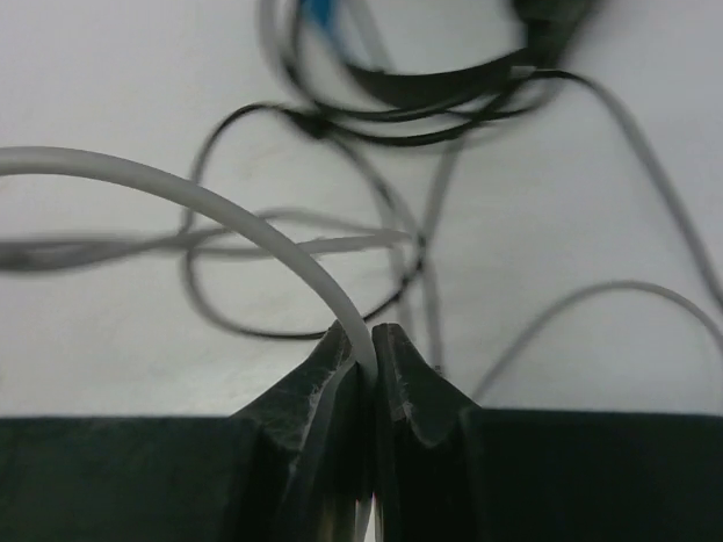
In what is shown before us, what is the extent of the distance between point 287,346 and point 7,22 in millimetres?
338

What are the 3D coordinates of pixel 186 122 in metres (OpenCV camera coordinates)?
(-0.116, -0.099, 0.337)

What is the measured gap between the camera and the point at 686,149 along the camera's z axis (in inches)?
11.25

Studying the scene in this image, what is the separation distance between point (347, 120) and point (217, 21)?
0.13 m

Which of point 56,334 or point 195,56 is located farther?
point 195,56

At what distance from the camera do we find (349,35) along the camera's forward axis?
0.34m

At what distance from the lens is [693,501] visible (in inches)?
1.17

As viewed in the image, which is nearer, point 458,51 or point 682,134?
point 682,134

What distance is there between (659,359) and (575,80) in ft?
0.57

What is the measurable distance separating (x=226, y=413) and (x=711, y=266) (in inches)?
10.89

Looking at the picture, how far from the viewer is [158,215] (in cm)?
32.0

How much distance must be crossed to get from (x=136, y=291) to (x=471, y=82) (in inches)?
9.10

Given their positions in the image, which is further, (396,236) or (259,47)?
(259,47)

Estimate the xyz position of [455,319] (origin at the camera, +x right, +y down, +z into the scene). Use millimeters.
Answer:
(52, 27, 276)

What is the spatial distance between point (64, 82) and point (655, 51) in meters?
0.40

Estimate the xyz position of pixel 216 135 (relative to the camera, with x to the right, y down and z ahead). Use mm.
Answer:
(-94, -89, 331)

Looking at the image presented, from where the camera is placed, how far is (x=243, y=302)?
29.6cm

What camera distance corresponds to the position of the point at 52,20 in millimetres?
379

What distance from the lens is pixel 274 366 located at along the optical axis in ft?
0.93

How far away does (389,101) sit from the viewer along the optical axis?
29.8 cm

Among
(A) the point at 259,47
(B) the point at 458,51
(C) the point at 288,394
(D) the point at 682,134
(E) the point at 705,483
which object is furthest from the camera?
(A) the point at 259,47

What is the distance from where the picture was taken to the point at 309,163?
31.6 cm

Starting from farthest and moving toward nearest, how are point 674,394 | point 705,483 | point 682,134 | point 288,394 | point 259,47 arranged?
point 259,47 > point 682,134 > point 674,394 > point 288,394 > point 705,483
